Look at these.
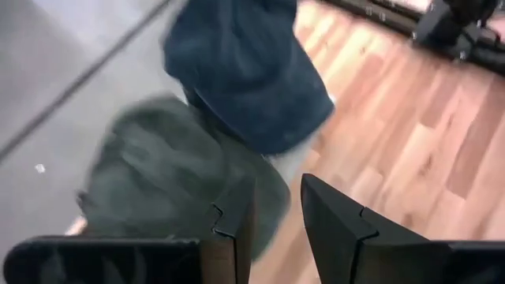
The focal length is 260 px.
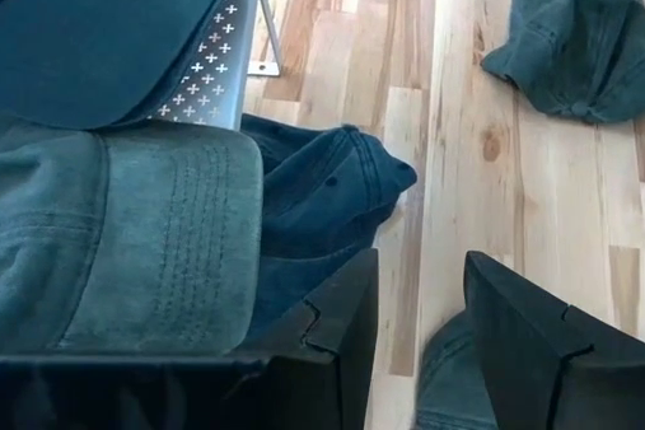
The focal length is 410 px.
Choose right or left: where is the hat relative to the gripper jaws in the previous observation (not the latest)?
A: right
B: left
B: left
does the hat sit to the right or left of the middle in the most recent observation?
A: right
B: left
A: right
